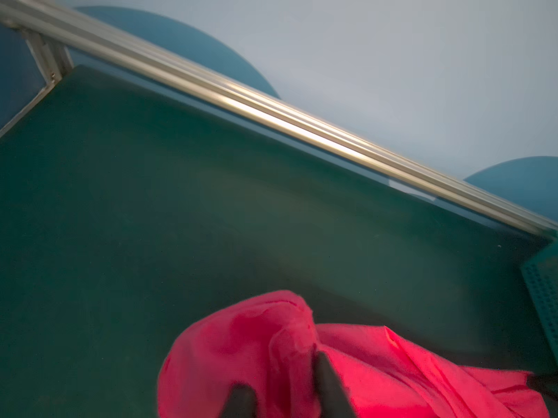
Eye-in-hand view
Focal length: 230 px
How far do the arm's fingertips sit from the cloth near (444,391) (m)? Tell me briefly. 0.300 meters away.
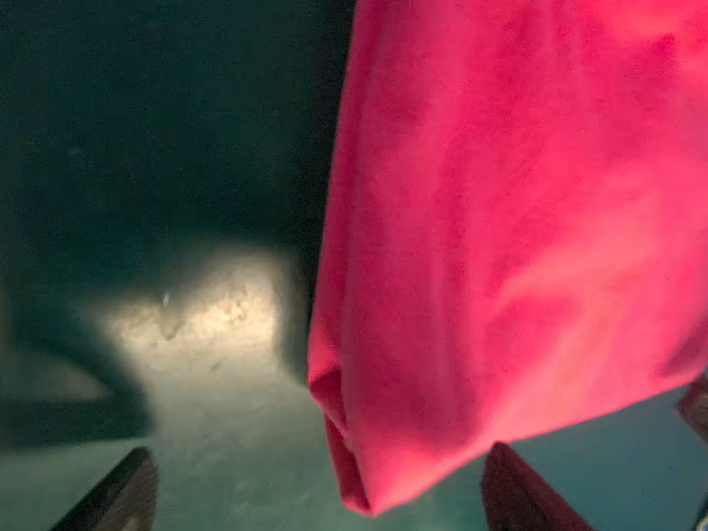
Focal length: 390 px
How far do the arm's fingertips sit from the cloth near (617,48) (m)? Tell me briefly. 0.121 meters away.
